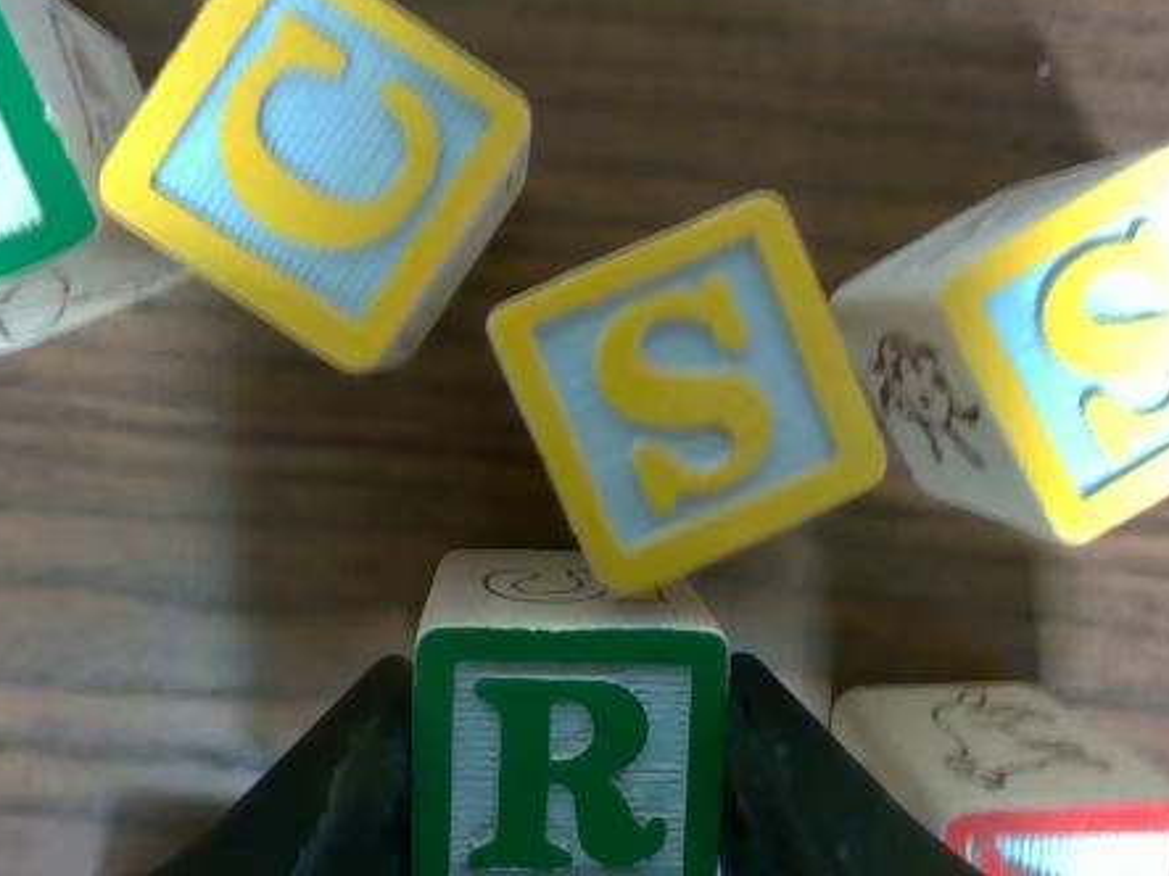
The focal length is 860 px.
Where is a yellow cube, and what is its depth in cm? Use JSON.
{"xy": [668, 349], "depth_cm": 7.9}
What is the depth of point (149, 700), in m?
0.11
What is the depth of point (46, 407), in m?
0.11
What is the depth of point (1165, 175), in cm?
8.0
